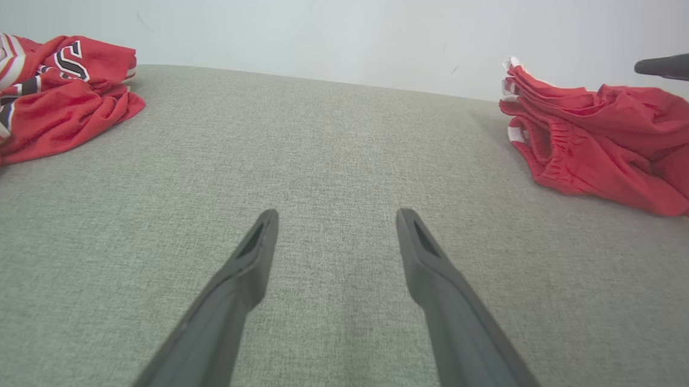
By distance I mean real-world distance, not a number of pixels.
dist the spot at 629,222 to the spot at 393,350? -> 0.233 m
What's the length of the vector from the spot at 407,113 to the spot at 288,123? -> 0.137 m
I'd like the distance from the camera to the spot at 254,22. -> 0.527 m
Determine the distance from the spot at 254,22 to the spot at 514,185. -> 0.512 m
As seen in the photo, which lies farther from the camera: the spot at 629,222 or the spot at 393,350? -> the spot at 629,222
